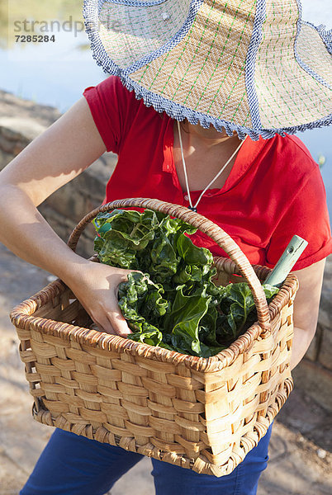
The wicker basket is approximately 0.41 m in width.
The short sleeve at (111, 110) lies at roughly 1.49 m from the camera.
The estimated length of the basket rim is 0.41 m.
